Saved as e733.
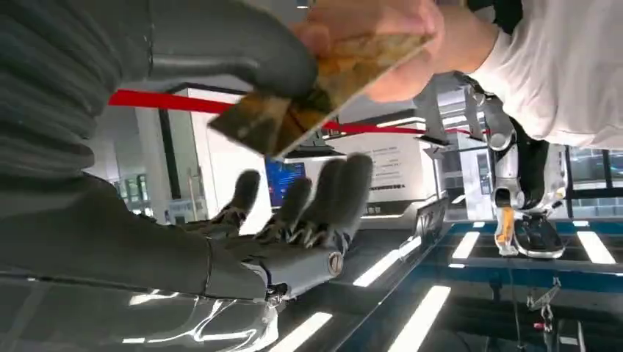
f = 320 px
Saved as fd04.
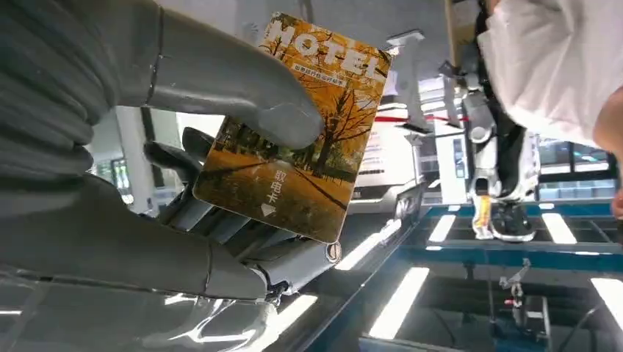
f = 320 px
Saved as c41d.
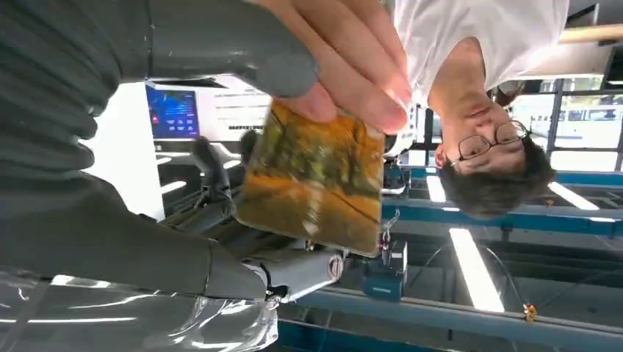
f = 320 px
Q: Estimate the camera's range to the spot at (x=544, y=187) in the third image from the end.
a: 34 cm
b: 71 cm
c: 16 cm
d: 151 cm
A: d
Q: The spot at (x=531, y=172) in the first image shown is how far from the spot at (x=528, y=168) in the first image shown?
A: 3 cm
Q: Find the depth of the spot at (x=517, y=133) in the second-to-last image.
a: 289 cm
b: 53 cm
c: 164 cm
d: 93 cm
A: c
